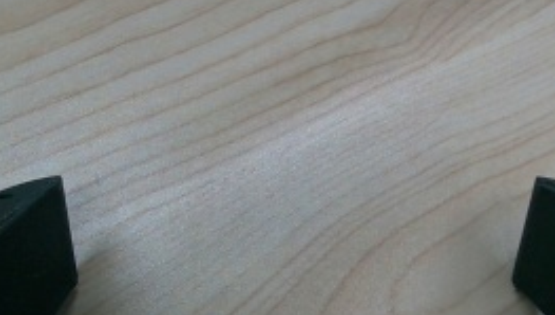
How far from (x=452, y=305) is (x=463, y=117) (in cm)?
5.1

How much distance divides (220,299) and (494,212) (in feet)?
0.229

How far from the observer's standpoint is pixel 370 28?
13.9 cm

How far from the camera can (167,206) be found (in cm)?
10.9

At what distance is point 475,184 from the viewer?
0.117 metres

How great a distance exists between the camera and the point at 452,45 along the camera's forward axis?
5.42 inches

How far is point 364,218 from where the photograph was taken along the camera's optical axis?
0.111 metres

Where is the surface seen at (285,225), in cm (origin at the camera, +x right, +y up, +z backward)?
(0.2, -1.6, -10.9)

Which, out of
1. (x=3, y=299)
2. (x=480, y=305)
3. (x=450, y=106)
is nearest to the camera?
(x=3, y=299)

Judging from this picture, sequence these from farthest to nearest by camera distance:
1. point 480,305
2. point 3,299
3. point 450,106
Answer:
point 450,106, point 480,305, point 3,299

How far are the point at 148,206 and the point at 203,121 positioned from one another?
0.088ft

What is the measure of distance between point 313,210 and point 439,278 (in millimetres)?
33

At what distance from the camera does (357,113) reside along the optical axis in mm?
125

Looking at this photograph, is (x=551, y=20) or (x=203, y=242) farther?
(x=551, y=20)

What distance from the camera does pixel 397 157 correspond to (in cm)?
11.9

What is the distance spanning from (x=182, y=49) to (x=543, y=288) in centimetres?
10.4

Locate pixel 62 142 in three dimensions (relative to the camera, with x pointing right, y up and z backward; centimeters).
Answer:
(-5.5, 0.4, -11.5)

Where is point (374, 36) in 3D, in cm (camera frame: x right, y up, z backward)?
(2.8, 3.5, -13.7)

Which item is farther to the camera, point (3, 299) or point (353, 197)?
point (353, 197)

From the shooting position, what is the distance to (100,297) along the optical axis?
0.098 meters

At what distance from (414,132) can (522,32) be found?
0.167 ft

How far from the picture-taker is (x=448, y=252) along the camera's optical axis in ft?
0.355
